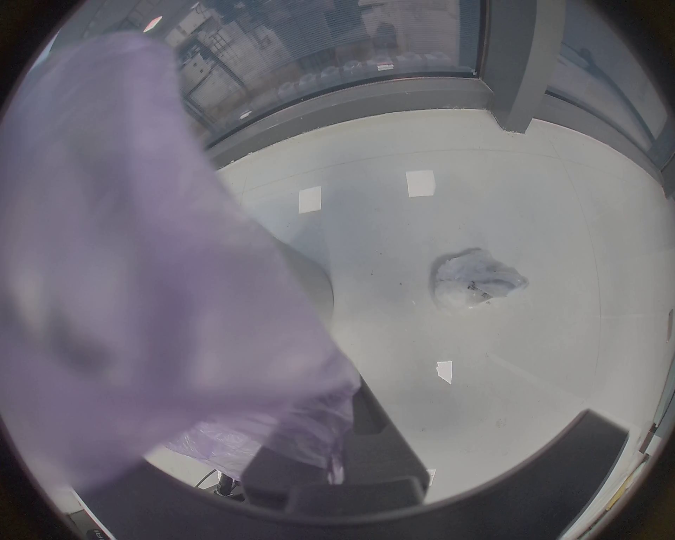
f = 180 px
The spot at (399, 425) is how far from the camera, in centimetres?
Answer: The spot at (399, 425) sits 23.6 centimetres from the camera.
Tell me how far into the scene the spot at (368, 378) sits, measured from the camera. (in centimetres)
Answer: The z-distance from the camera to the spot at (368, 378) is 26.8 centimetres.
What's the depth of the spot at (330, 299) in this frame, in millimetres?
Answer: The z-distance from the camera to the spot at (330, 299) is 294 millimetres.
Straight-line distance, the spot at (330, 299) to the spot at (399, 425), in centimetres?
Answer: The distance from the spot at (330, 299) to the spot at (399, 425) is 24.8 centimetres.
